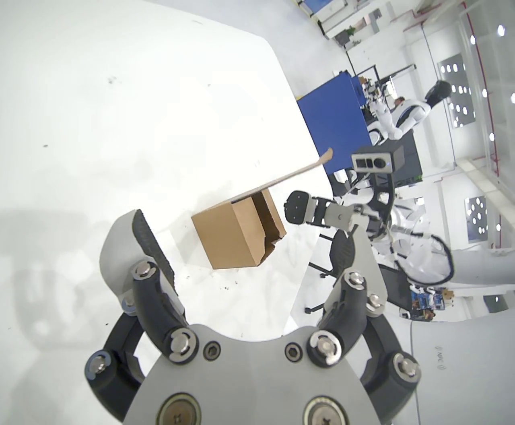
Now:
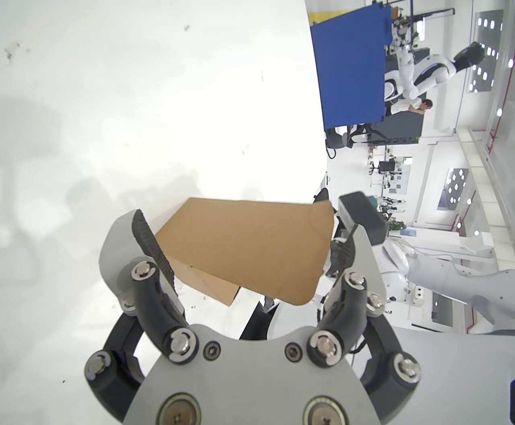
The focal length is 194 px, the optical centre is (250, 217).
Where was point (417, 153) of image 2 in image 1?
[426, 192]
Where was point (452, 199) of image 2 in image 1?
[480, 230]
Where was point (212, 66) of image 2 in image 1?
[225, 104]
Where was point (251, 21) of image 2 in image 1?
[248, 82]
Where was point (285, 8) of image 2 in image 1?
[271, 77]
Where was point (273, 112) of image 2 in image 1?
[274, 140]
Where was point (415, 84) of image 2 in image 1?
[397, 127]
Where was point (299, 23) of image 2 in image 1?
[283, 87]
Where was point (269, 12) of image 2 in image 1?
[260, 78]
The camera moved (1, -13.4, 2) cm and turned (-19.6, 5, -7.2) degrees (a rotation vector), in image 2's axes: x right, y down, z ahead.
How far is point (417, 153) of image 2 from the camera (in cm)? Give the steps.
Same point in image 1: (426, 192)
Lens distortion: too large to triangulate
Depth by eye ≈ 509.1 cm
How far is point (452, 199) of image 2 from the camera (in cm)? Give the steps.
Same point in image 1: (480, 230)
Lens distortion: too large to triangulate
Depth by eye ≈ 526.7 cm
